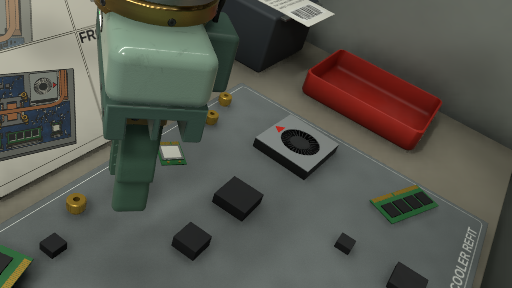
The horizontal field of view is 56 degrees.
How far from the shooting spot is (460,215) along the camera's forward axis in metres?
0.463

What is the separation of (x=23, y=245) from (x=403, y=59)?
1.714 feet

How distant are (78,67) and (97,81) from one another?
0.069 feet

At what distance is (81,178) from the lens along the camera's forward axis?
0.368 meters

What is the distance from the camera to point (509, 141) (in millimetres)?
622

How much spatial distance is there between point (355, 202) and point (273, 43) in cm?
23.5

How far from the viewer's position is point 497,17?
57.3cm

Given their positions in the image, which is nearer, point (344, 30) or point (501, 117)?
point (501, 117)

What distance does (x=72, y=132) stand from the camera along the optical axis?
0.383m

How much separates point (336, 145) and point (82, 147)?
0.238 m

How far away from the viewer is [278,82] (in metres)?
0.587

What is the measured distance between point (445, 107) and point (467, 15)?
0.124 meters

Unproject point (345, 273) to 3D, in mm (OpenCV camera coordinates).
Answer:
(68, 99, 365)

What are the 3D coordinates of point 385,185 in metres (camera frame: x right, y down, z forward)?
(0.126, 0.040, 0.468)

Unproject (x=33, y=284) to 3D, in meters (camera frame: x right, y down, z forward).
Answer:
(-0.135, 0.085, 0.291)

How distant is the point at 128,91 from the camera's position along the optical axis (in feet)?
0.679

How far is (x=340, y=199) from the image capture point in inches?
17.02

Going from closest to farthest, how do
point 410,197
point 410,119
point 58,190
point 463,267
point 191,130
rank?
point 191,130 → point 58,190 → point 463,267 → point 410,197 → point 410,119

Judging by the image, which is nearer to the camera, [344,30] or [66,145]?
[66,145]

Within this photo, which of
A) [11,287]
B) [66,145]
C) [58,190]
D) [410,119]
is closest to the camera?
[11,287]

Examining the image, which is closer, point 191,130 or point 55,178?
point 191,130

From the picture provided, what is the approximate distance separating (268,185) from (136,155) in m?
0.172

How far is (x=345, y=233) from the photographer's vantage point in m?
0.400
